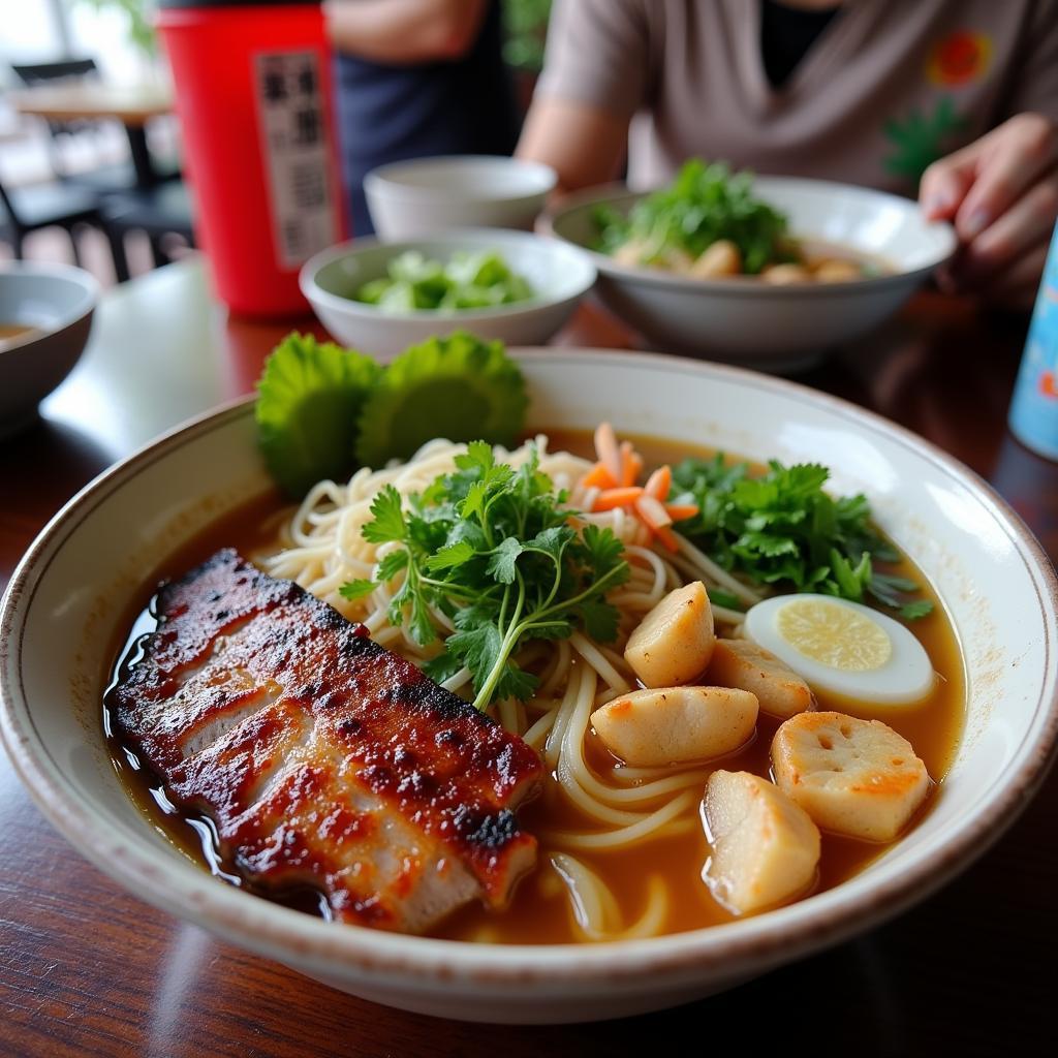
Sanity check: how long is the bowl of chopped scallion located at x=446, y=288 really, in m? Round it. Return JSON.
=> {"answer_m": 0.12}
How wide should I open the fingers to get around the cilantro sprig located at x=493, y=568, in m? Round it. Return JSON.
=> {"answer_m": 0.07}
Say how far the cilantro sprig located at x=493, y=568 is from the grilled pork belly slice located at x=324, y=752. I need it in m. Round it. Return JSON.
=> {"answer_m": 0.07}
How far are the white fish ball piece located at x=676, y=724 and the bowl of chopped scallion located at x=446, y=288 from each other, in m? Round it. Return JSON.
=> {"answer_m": 0.26}
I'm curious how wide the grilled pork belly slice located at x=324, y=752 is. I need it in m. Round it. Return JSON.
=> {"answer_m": 0.06}
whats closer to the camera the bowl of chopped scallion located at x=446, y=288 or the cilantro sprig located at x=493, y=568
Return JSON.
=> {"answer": "cilantro sprig"}
